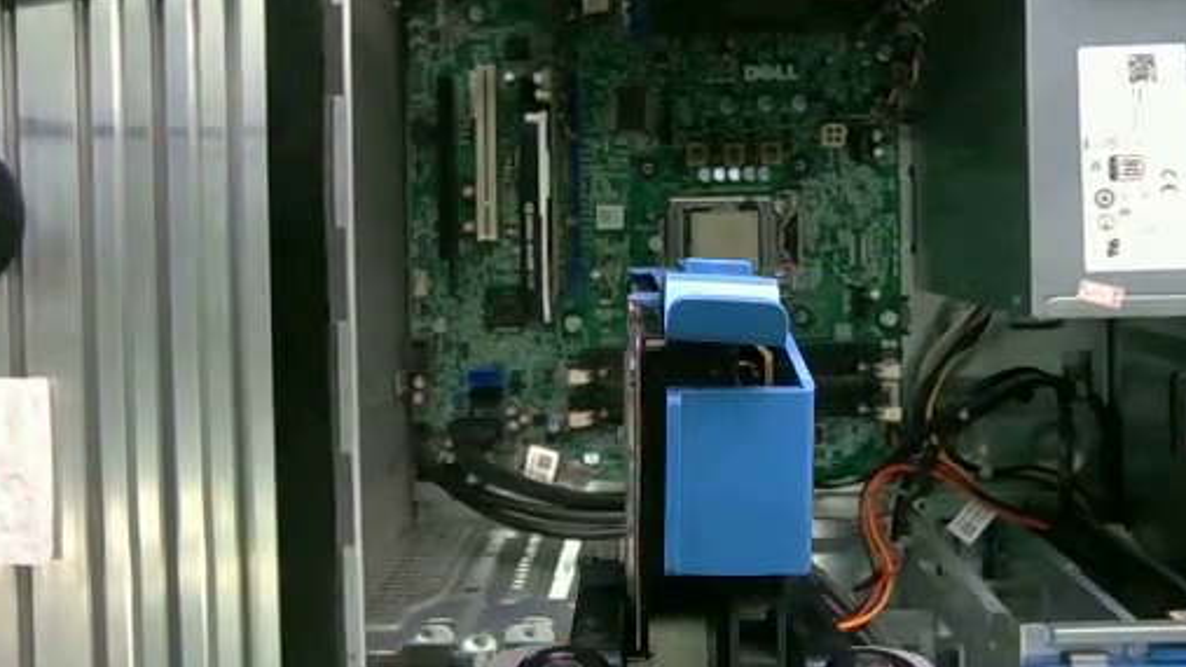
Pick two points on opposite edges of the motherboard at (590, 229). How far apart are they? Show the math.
Actual size ≈ 24.3 cm
Edges: (411, 233), (898, 224)
Size in pixels = √((898 − 411)² + (233 − 224)²) = 487 px
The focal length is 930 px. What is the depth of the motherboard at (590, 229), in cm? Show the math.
Depth = focal length × actual size ÷ size in pixels = 930 × 24.3 ÷ 487 = 46.4 cm
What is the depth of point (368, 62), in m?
0.409
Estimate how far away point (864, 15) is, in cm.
38.1
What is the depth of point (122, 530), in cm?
48.5
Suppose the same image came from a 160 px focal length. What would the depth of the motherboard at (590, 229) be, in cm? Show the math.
Depth = focal length × actual size ÷ size in pixels = 160 × 24.3 ÷ 487 = 8.0 cm
